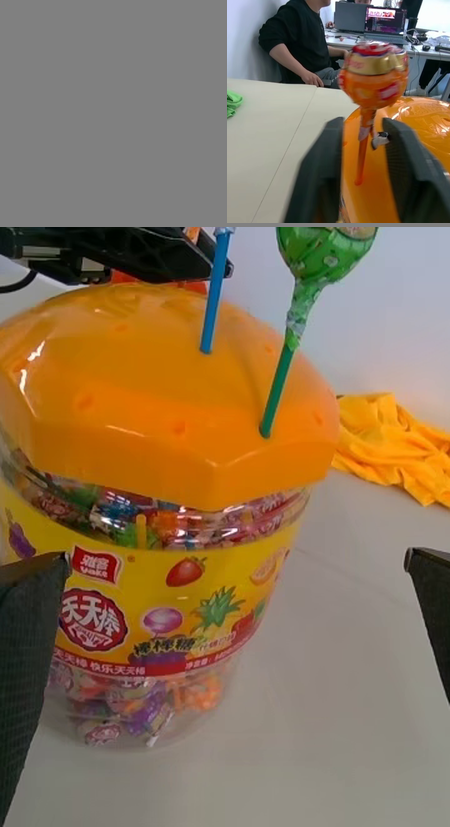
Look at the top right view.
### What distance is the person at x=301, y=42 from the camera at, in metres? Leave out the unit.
0.94

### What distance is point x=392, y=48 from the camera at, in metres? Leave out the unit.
0.08

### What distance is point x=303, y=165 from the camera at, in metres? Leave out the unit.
0.07

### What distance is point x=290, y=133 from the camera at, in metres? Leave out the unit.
0.44

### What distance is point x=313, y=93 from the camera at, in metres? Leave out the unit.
0.63

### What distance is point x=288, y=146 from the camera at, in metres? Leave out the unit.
0.40

